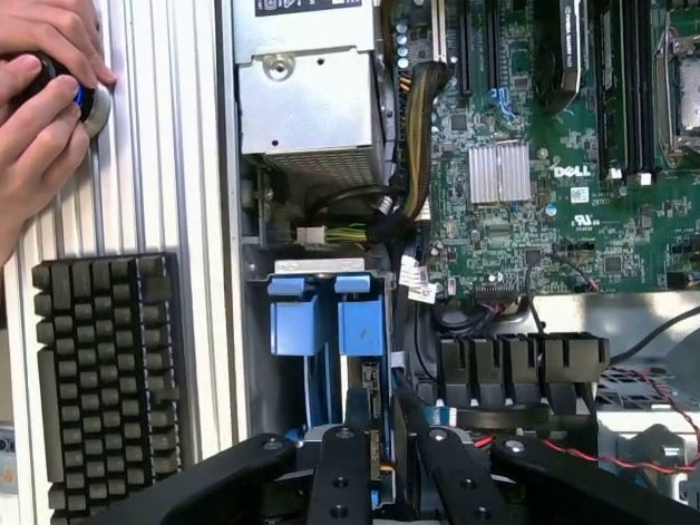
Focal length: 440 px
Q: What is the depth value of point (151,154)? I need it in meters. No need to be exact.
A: 0.40 meters
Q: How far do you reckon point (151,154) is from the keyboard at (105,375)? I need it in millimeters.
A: 198 millimeters
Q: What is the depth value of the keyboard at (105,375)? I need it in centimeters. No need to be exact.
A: 37 centimeters
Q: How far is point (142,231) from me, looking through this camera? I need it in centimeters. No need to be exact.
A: 40 centimeters
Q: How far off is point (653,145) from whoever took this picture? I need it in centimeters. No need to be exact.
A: 32 centimeters
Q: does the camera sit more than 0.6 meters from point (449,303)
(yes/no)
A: no
